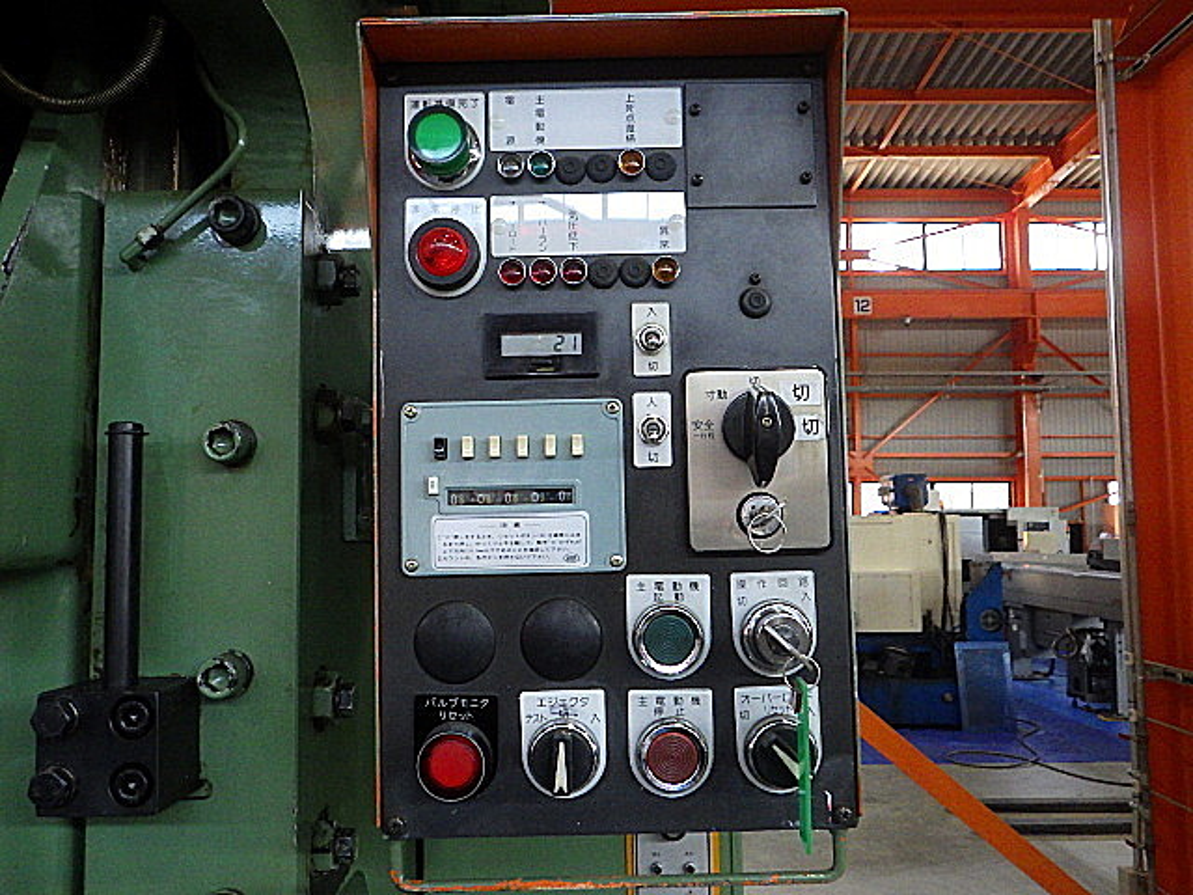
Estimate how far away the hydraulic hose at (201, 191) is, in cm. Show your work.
Endpoints: (209, 79), (129, 269)
Actual span ~ 14.8 cm
Span in pixels = sqrt((209 - 129)**2 + (269 - 79)**2) = 206 px
Focal length ~ 970 px
Distance from the camera = focal length * actual span / span in pixels = 970 * 14.8 / 206 = 69.7 cm
